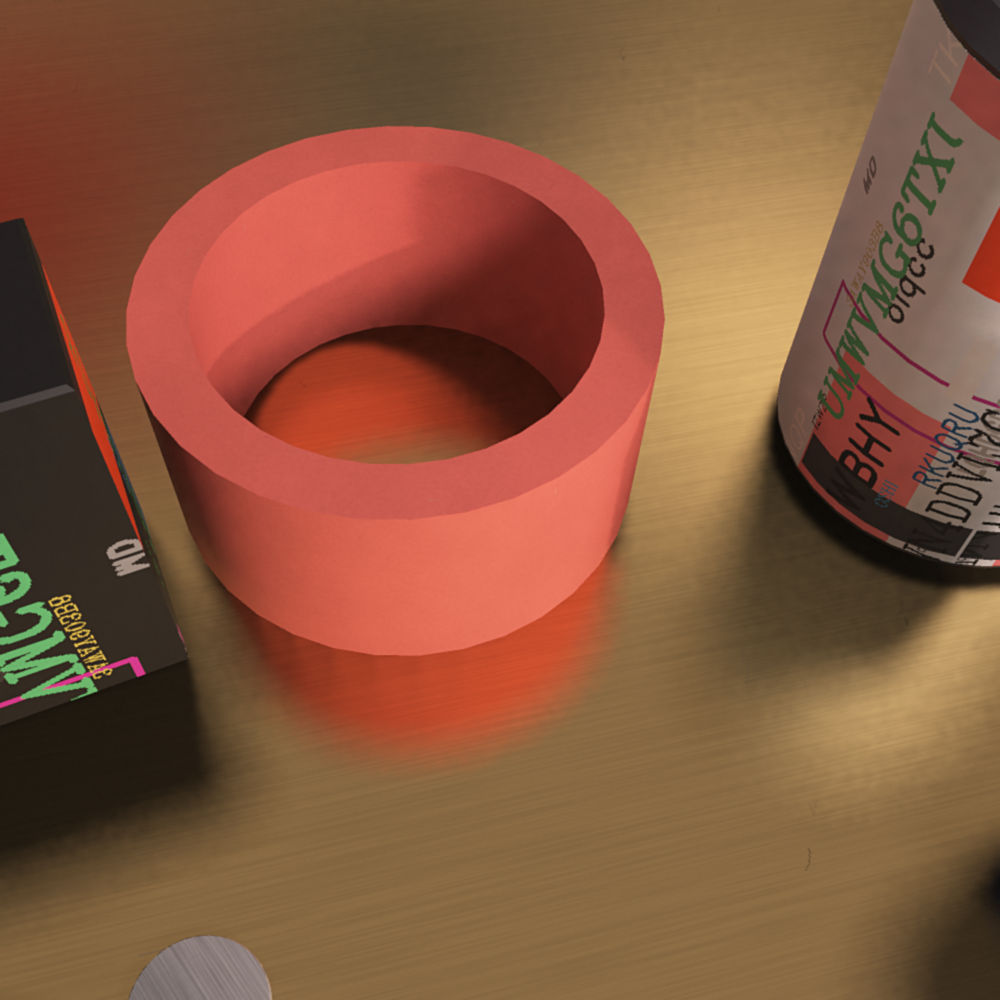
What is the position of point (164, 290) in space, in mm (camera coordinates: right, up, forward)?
(-61, 38, 211)

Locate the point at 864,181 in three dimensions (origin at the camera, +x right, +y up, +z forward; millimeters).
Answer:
(63, 55, 201)

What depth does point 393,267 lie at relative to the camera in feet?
0.845

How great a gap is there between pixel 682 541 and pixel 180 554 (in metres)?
0.104

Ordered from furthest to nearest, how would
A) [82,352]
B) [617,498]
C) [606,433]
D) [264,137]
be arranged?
[264,137]
[82,352]
[617,498]
[606,433]

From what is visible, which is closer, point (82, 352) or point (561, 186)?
point (561, 186)

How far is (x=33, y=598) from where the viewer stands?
0.187 metres

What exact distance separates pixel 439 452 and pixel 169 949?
4.43 inches

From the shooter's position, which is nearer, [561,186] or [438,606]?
[438,606]

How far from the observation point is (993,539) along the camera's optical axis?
0.226m

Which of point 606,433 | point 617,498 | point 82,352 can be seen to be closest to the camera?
point 606,433

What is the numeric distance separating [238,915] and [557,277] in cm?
13.6

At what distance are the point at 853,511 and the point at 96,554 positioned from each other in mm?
147

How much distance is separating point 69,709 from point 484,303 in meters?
0.123

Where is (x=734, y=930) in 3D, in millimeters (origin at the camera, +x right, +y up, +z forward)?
(40, -73, 197)

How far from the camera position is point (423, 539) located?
190 mm

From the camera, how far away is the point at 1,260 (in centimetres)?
16.8

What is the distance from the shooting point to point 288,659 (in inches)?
8.78

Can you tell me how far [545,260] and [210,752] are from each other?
4.63 inches

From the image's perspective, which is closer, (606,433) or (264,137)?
(606,433)

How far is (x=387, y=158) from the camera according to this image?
0.234 meters

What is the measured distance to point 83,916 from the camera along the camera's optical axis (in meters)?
0.195

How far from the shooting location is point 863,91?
32.9 centimetres
